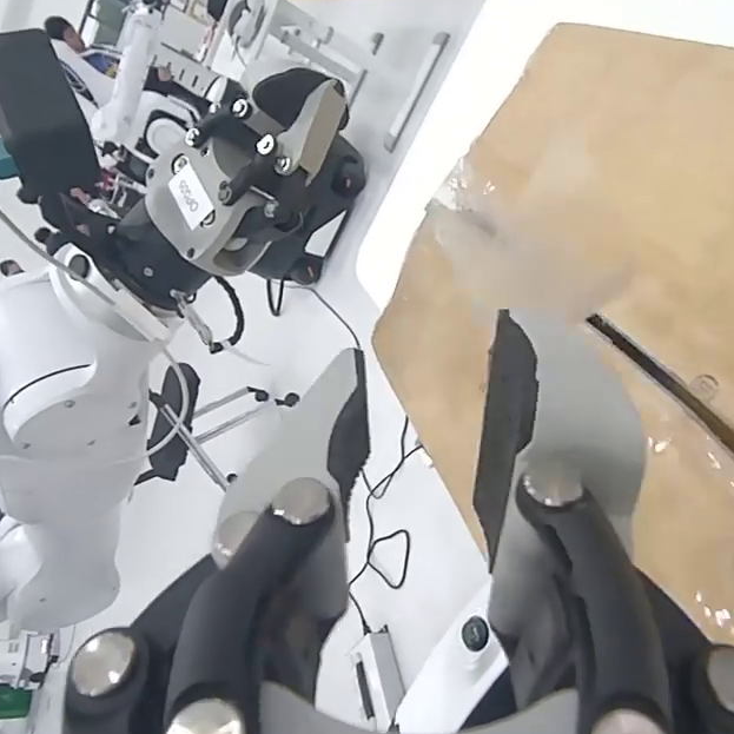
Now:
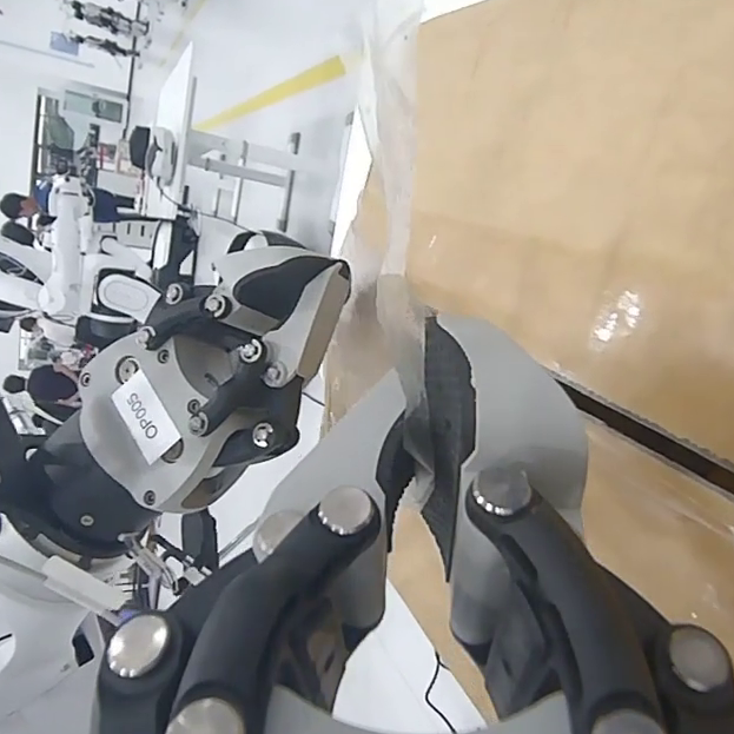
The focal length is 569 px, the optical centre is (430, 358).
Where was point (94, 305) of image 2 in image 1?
[140, 143]
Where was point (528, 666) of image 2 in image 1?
on the gripper
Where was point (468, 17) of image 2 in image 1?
[608, 37]
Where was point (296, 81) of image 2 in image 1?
out of view
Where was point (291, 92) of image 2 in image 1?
out of view
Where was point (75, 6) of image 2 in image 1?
out of view
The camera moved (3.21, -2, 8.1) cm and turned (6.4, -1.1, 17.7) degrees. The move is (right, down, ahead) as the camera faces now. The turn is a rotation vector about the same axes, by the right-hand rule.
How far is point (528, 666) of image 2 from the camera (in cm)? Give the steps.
Match in image 1: it moves with the camera, so can't triangulate
Estimated depth ≈ 7.7 cm
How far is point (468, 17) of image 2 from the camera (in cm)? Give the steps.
Match in image 1: (608, 37)
Lens distortion: too large to triangulate
Estimated depth ≈ 21.2 cm
